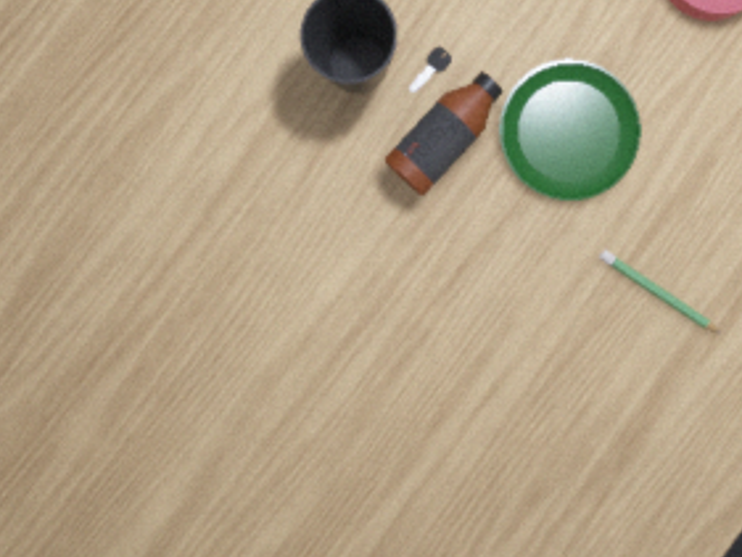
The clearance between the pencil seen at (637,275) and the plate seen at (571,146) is 5.3 centimetres.
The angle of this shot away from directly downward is 3 degrees.
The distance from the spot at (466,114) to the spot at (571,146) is 12.0 centimetres.
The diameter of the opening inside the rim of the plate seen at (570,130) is 13.4 centimetres.
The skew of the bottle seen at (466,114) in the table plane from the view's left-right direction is 47 degrees.
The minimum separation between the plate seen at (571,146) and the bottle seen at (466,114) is 1.1 centimetres.
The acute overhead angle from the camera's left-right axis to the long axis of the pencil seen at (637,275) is 34 degrees.
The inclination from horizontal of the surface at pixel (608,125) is 2 degrees.
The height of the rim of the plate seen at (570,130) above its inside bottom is 0.8 centimetres.
